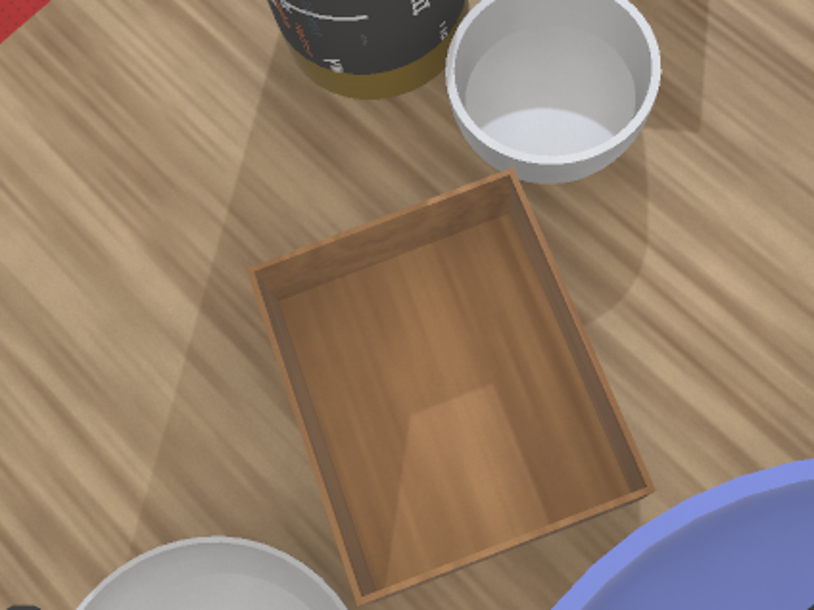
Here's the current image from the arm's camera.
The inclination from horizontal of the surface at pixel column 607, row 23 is 81 deg.
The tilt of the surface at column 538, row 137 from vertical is 90 deg.
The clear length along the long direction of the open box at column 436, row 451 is 93 mm.
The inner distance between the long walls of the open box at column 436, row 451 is 77 mm.
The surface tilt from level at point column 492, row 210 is 89 deg.
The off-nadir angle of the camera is 19 deg.
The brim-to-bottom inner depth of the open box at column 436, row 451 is 27 mm.
